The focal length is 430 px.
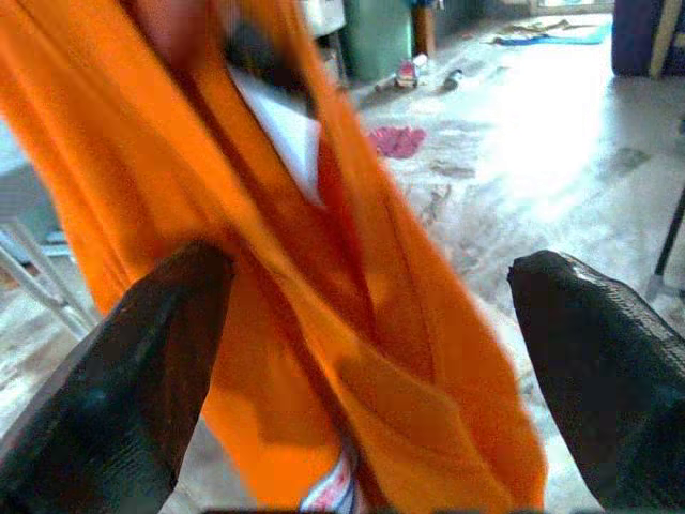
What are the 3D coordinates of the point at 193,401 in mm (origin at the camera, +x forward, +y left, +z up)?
(76, 26, -26)

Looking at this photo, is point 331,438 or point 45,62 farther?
point 331,438

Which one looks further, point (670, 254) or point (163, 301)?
point (670, 254)

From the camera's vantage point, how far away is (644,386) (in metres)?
0.060

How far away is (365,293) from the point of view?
0.369 feet

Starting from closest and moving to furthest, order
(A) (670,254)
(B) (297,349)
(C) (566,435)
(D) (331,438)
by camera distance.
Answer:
1. (C) (566,435)
2. (B) (297,349)
3. (D) (331,438)
4. (A) (670,254)

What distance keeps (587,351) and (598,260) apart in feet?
3.572

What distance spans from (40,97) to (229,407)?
8.1 cm

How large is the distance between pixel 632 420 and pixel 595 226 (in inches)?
45.66

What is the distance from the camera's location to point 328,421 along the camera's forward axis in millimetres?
125

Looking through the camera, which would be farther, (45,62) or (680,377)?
(45,62)

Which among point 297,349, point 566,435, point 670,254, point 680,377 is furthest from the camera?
point 670,254

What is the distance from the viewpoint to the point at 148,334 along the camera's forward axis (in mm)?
64

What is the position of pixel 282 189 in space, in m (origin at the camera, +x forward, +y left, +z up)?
(0.095, 0.013, 0.014)

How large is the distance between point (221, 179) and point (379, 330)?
5.7 centimetres

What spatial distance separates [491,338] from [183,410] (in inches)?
3.26

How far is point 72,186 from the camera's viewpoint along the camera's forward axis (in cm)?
9.8

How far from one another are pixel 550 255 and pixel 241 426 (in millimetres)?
88

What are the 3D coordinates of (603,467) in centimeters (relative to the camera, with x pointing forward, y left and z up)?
(7.0, -4.2, -3.5)

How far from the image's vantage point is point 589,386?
7.3 centimetres

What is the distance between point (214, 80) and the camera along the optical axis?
0.277 feet

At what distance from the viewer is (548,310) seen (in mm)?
85

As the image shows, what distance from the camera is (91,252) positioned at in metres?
0.102
